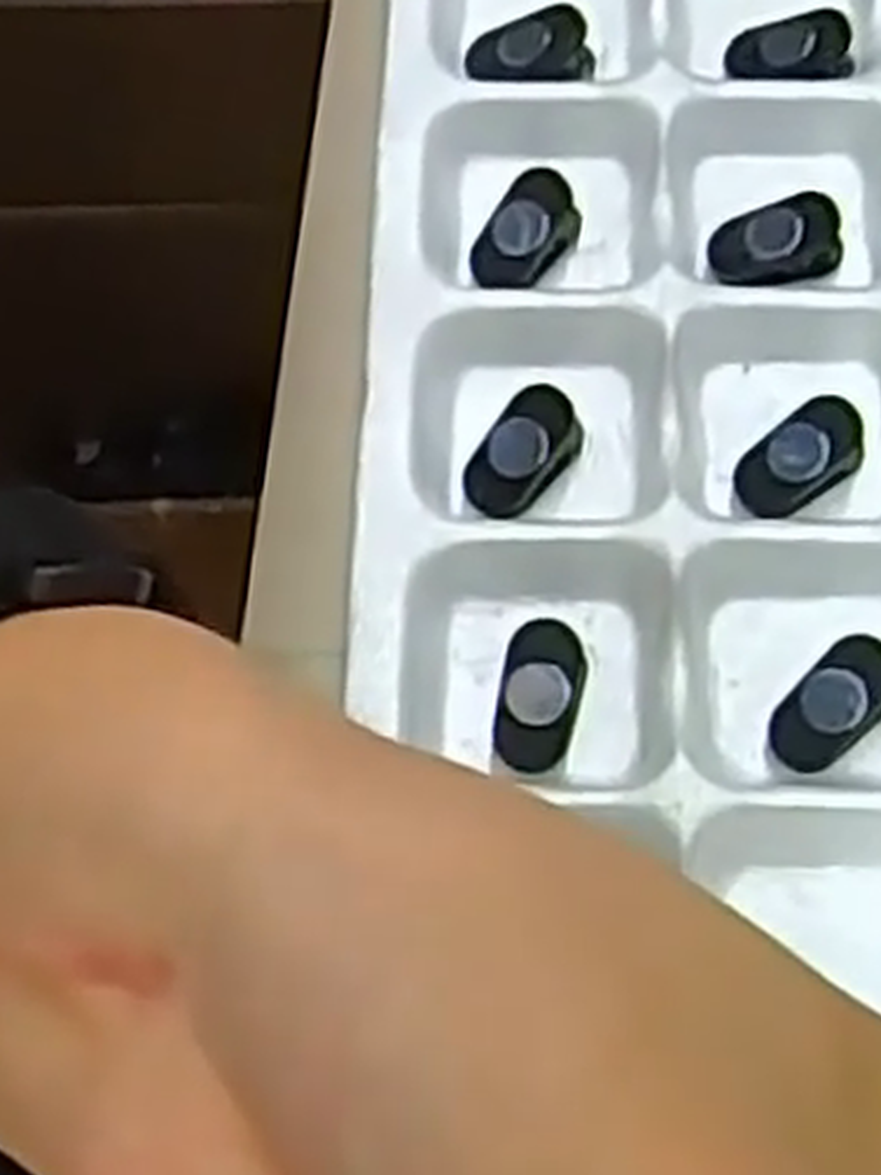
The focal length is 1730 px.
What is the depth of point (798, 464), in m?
0.276
